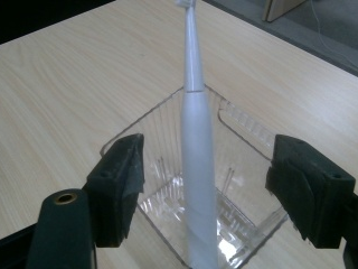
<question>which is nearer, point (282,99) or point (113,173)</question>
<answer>Point (113,173) is nearer.</answer>
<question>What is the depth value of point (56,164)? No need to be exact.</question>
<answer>Looks like 27 centimeters.</answer>
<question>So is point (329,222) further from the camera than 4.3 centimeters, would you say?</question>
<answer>Yes.</answer>
